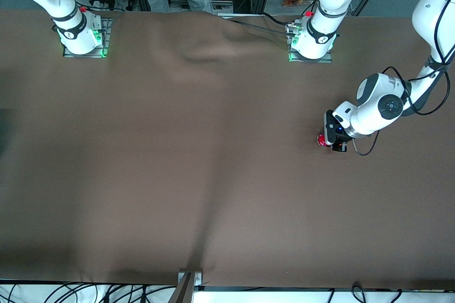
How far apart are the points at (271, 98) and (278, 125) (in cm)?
12.4
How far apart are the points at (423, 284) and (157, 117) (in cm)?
113.4
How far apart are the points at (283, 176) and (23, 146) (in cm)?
103.2
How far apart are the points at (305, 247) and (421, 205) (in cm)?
48.2
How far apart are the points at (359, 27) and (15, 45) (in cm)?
159.7
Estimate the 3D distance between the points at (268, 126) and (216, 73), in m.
0.326
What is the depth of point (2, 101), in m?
1.186
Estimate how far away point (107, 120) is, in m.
1.152
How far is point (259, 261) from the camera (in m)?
0.979
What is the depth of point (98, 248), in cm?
99.2
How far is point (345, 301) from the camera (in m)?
0.948
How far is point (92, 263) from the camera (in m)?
0.978
